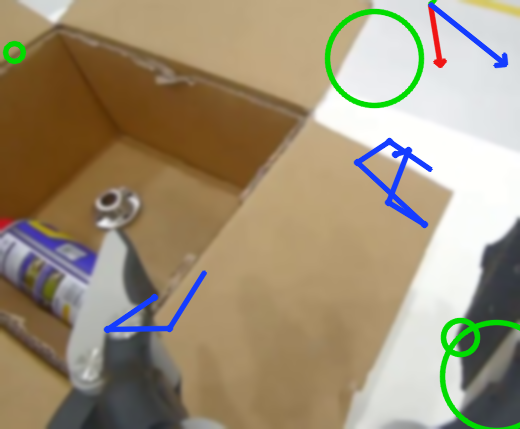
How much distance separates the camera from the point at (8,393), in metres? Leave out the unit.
0.199
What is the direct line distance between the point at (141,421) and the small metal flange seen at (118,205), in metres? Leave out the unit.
0.382
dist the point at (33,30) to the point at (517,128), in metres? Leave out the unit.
1.512
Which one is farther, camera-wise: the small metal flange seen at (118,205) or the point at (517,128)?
point at (517,128)
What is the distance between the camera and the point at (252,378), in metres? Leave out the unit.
0.190
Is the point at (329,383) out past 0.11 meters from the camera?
yes
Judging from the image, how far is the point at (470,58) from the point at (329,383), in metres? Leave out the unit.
1.804
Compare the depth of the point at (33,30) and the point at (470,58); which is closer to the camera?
point at (33,30)
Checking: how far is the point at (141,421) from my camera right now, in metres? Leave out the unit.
0.070
